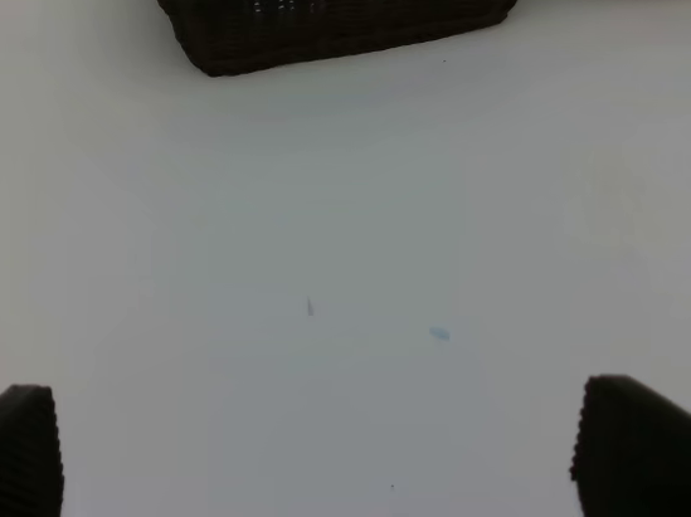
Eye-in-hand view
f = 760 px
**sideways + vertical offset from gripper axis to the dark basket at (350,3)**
Right by 0.04 metres / up by 0.01 metres

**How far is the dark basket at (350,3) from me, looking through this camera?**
0.50 metres

